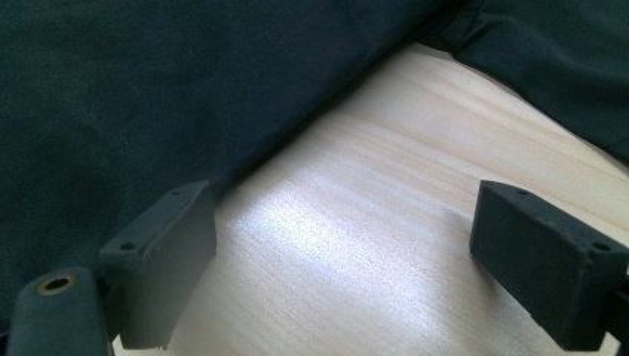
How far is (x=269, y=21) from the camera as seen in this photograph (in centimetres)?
15.9

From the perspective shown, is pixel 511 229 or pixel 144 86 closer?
pixel 511 229

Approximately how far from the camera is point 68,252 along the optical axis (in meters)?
0.105

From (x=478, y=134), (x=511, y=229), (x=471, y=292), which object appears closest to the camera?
(x=511, y=229)

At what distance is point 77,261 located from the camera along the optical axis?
105 mm

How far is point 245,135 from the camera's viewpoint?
5.60 inches

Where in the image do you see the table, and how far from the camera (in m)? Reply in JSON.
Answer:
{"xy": [384, 223], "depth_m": 0.139}

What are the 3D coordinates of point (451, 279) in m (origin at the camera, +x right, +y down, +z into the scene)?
(0.054, 0.039, 0.124)

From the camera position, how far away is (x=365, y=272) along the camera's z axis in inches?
5.10

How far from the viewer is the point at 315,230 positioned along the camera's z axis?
0.138 meters

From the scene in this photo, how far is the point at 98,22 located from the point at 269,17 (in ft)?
0.246

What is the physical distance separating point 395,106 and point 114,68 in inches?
5.19

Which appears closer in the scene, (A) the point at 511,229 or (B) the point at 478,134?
(A) the point at 511,229

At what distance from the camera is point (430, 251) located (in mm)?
133

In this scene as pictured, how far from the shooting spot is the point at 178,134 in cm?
13.4

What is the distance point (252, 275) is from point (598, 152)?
17.2 cm

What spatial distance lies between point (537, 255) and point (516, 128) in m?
0.110

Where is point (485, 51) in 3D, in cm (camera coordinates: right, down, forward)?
(9.7, -7.2, 17.9)
